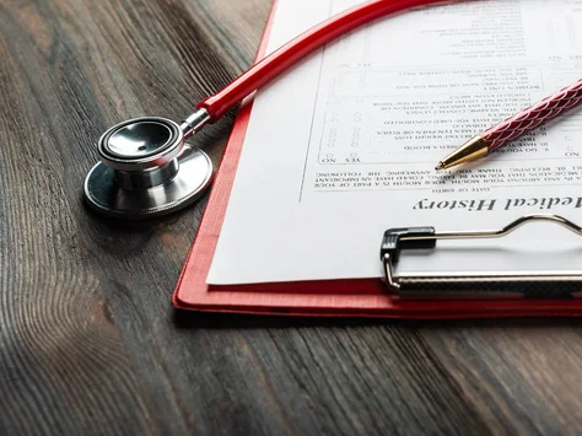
[request] Estimate the stethoscope chest piece at pixel (146,170)'s real width, not how big it looks in the image. (Unit: inches)
[reply] 1.8 inches.
[request] Compute the depth of the pen at pixel (570,96) in camera coordinates. (Unit: inches)
[reply] 17.7 inches.
[request] Calculate the distance from the stethoscope chest piece at pixel (146,170) to the clip lever at pixel (550,278). (Unit: inches)
[reply] 5.9 inches.
[request] distance camera the stethoscope chest piece at pixel (146,170)
(Unit: inches)
[reply] 16.8 inches.
